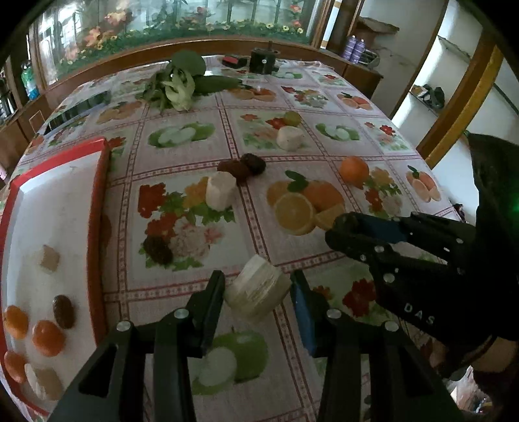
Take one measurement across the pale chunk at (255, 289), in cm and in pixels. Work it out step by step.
True span ~ 2.7 cm
Opposite edges: (238, 275), (276, 306)
Span in the image = sqrt((276 - 238)**2 + (306 - 275)**2) = 49 px
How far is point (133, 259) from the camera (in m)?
0.140
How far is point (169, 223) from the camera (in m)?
0.160
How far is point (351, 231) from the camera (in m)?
0.144
